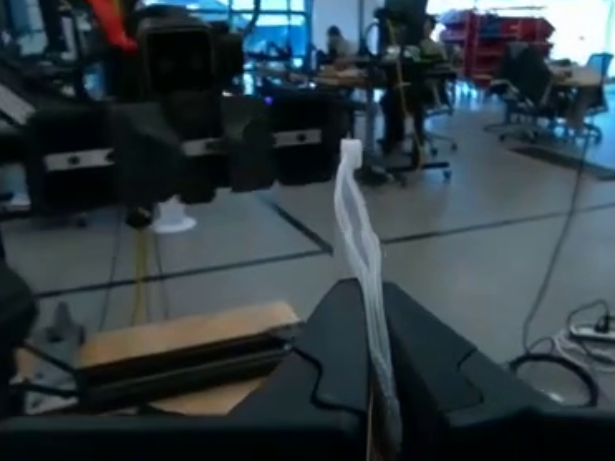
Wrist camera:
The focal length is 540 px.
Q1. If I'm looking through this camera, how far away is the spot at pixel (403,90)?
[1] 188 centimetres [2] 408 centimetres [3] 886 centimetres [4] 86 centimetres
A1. [2]

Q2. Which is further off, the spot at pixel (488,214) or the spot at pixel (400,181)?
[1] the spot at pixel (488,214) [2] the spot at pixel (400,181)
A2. [2]

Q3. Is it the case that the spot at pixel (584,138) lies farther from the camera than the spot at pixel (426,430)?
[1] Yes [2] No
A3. [1]

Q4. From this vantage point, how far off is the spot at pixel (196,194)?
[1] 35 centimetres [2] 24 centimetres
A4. [1]

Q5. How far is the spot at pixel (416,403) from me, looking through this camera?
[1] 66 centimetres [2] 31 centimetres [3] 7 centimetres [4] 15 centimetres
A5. [3]

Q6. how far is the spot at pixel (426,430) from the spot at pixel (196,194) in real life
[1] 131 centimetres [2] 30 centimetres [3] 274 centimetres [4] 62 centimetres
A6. [2]

